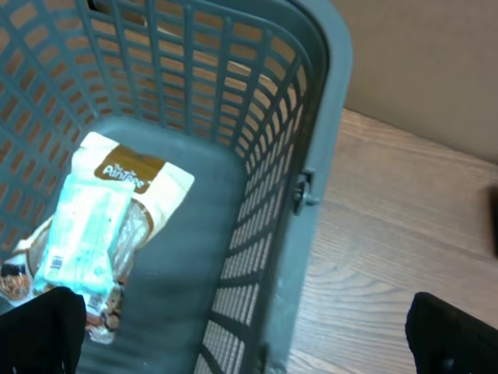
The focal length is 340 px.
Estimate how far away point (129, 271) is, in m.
0.401
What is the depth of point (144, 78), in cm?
38.3
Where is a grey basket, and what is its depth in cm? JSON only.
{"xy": [206, 81], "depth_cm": 35.5}
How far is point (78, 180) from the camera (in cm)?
39.7
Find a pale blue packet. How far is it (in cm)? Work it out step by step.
Position in the image: (93, 198)
Edge pixels: (49, 229), (115, 243)
Size in pixels = √((115 − 49)² + (243 − 229)²) = 67 px
True size ≈ 7.3 cm
Depth = focal length × true size ÷ size in pixels = 340 × 7.3 ÷ 67 = 37.0 cm
